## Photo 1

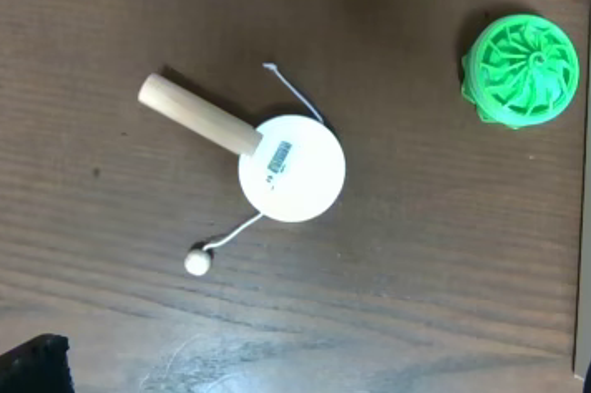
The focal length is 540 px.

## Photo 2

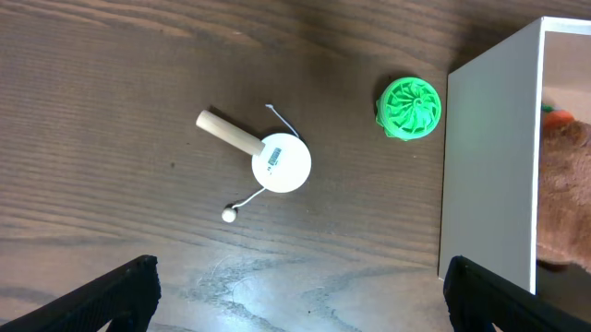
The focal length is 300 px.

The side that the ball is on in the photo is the right.
